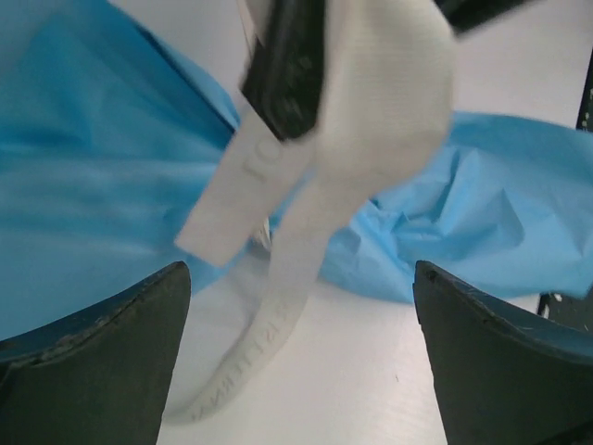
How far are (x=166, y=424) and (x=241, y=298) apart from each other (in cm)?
8.7

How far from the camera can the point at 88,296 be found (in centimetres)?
19.8

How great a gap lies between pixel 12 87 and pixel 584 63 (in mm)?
384

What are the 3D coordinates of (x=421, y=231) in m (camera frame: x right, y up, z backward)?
(0.076, -0.005, -0.242)

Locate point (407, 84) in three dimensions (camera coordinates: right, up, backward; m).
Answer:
(0.018, 0.023, -0.066)

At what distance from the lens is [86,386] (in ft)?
0.260

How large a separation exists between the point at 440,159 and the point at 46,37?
0.220 metres

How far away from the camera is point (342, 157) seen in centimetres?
7.1

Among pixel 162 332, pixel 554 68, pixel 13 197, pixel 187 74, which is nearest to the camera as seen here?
pixel 162 332

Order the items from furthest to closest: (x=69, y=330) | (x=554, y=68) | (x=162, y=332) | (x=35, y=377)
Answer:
1. (x=554, y=68)
2. (x=162, y=332)
3. (x=69, y=330)
4. (x=35, y=377)

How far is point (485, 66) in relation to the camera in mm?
304

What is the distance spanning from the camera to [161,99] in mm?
234

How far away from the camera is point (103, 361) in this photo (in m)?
0.086

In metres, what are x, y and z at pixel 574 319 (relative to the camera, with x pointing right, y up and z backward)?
(0.194, -0.067, -0.270)

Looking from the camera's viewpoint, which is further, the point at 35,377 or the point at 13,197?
the point at 13,197

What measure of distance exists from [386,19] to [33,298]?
200 millimetres

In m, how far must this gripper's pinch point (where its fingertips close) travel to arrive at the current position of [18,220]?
0.120

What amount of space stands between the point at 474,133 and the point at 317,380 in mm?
177

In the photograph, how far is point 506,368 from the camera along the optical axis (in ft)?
0.263

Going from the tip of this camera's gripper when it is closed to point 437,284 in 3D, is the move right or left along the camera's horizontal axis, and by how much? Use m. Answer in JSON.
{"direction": "right", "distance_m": 0.042}

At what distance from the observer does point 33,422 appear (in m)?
0.065

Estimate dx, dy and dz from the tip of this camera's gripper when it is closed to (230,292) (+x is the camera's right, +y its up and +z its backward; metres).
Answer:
(-0.045, -0.027, -0.110)

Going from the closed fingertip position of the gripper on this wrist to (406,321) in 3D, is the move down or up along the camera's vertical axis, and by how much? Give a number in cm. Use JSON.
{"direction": "down", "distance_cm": 4.8}

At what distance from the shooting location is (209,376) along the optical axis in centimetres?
24.9

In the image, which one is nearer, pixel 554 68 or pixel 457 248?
pixel 457 248

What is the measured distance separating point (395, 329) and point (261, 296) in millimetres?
91

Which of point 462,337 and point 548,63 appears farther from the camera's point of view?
point 548,63
